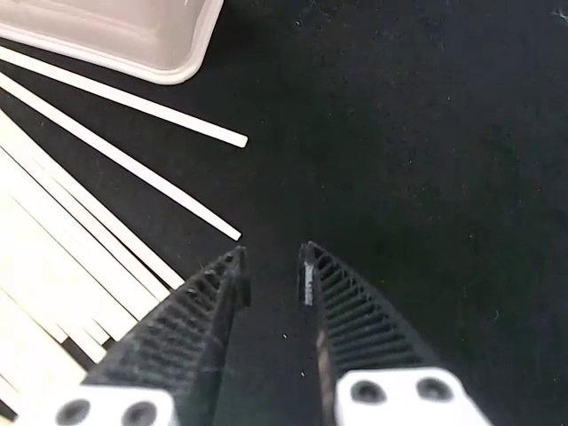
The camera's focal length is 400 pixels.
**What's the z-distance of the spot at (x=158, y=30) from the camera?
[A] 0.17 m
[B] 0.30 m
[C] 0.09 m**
A

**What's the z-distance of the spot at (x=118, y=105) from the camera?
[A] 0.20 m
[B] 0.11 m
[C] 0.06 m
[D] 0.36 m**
A

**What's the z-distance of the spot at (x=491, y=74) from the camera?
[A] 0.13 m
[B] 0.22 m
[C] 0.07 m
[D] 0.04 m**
B

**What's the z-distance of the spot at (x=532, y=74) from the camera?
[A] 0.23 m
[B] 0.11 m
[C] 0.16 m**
A

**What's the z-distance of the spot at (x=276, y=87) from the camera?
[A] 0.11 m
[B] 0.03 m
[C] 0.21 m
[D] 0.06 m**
C

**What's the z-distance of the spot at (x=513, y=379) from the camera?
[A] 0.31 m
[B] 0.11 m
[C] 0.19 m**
C

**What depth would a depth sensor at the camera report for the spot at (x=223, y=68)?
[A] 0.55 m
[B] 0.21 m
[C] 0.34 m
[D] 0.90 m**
B

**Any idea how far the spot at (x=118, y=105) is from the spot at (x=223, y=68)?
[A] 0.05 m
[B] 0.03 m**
A

